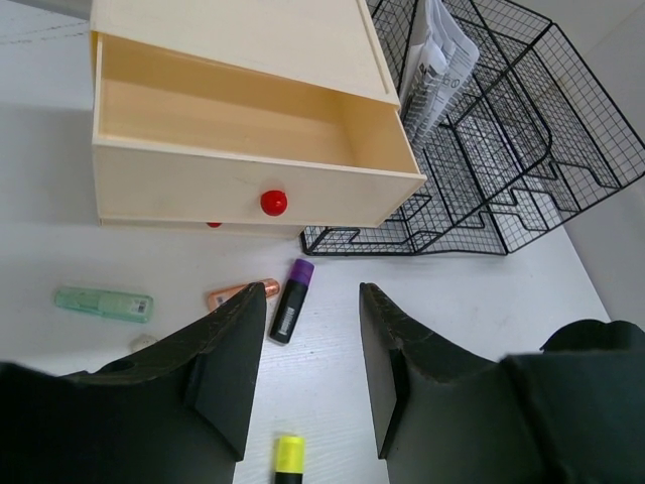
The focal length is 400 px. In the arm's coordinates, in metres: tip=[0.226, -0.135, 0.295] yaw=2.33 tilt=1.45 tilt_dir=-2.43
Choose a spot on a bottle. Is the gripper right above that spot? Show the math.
Bottle: at (113, 305)
Going straight down, the gripper lands at: (193, 411)
Error right in the picture ≈ -0.091 m
Error up in the picture ≈ 0.087 m
Picture right, in the arm's axes = (cos(yaw), sin(yaw)) = (cos(2.33), sin(2.33)) = (-0.688, 0.725)
Picture up, in the arm's axes = (-sin(yaw), cos(yaw)) = (-0.725, -0.688)
Move = error right · picture right + error up · picture up = -0.091 · (-0.688, 0.725) + 0.087 · (-0.725, -0.688) = (0.000, -0.126) m
Goal = tip + move = (0.226, -0.135) + (0.000, -0.126) = (0.226, -0.261) m
Distance to move = √(0.000² + (-0.126)²) = 0.126 m
Lined up (within 0.02 m)? 0.126 ≥ 0.02, so no
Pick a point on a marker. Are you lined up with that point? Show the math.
Marker: at (294, 292)
Going straight down, the gripper lands at: (193, 411)
Error right in the picture ≈ 0.092 m
Error up in the picture ≈ 0.135 m
Picture right, in the arm's axes = (cos(yaw), sin(yaw)) = (cos(2.33), sin(2.33)) = (-0.688, 0.725)
Picture up, in the arm's axes = (-sin(yaw), cos(yaw)) = (-0.725, -0.688)
Move = error right · picture right + error up · picture up = 0.092 · (-0.688, 0.725) + 0.135 · (-0.725, -0.688) = (-0.161, -0.026) m
Goal = tip + move = (0.226, -0.135) + (-0.161, -0.026) = (0.065, -0.161) m
Distance to move = √((-0.161)² + (-0.026)²) = 0.163 m
Lined up (within 0.02 m)? 0.163 ≥ 0.02, so no
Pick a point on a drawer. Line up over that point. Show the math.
Drawer: at (198, 136)
Going straight down, the gripper lands at: (193, 411)
Error right in the picture ≈ -0.051 m
Error up in the picture ≈ 0.180 m
Picture right, in the arm's axes = (cos(yaw), sin(yaw)) = (cos(2.33), sin(2.33)) = (-0.688, 0.725)
Picture up, in the arm's axes = (-sin(yaw), cos(yaw)) = (-0.725, -0.688)
Move = error right · picture right + error up · picture up = -0.051 · (-0.688, 0.725) + 0.180 · (-0.725, -0.688) = (-0.095, -0.161) m
Goal = tip + move = (0.226, -0.135) + (-0.095, -0.161) = (0.131, -0.296) m
Distance to move = √((-0.095)² + (-0.161)²) = 0.187 m
Lined up before the move (within 0.02 m)? 0.187 ≥ 0.02, so no
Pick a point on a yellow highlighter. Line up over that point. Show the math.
Yellow highlighter: at (289, 458)
Going straight down, the gripper lands at: (193, 411)
Error right in the picture ≈ 0.096 m
Error up in the picture ≈ -0.039 m
Picture right, in the arm's axes = (cos(yaw), sin(yaw)) = (cos(2.33), sin(2.33)) = (-0.688, 0.725)
Picture up, in the arm's axes = (-sin(yaw), cos(yaw)) = (-0.725, -0.688)
Move = error right · picture right + error up · picture up = 0.096 · (-0.688, 0.725) + (-0.039) · (-0.725, -0.688) = (-0.038, 0.096) m
Goal = tip + move = (0.226, -0.135) + (-0.038, 0.096) = (0.188, -0.039) m
Distance to move = √((-0.038)² + 0.096²) = 0.103 m
Lined up before the move (within 0.02 m)? 0.103 ≥ 0.02, so no
